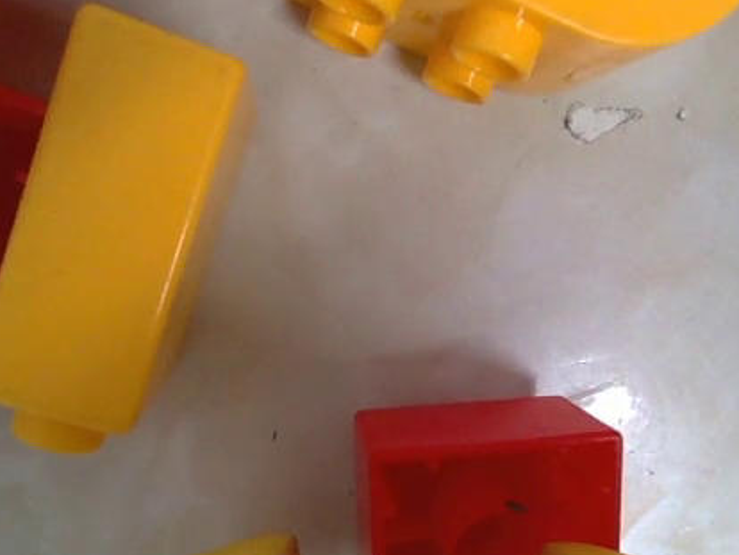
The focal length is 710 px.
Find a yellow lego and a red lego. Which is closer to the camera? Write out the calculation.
Yellow lego: pixel (107, 222), depth ≈ 6.5 cm
Red lego: pixel (473, 507), depth ≈ 8.7 cm
Compare the depths: 6.5 < 8.7
Answer: yellow lego
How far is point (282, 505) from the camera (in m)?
0.10
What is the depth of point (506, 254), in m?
0.11
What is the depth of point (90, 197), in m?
0.07
